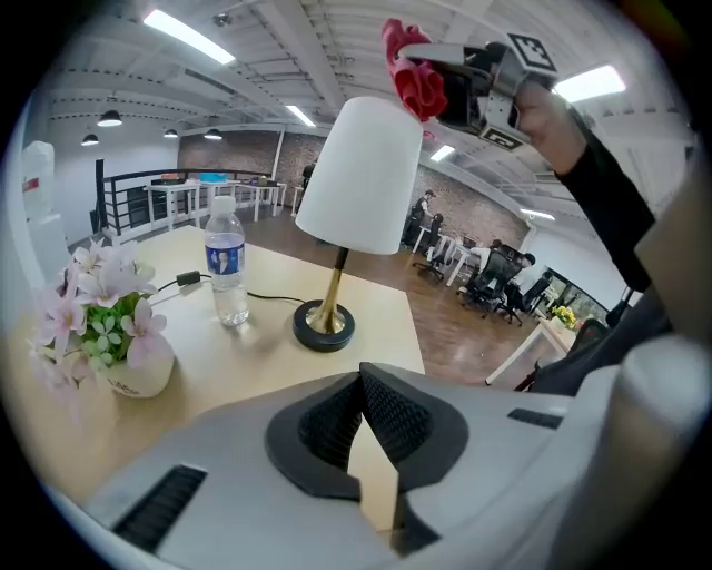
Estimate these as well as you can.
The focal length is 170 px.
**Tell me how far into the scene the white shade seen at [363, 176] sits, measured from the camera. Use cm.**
About 15.9 centimetres.

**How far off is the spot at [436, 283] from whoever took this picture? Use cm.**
About 290.7 centimetres.

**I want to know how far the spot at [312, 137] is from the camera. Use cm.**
About 371.8 centimetres.

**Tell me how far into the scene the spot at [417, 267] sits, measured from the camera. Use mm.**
About 3319 millimetres.

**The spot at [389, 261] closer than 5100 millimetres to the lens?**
Yes.

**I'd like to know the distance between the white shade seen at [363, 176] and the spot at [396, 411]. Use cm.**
About 19.8 centimetres.

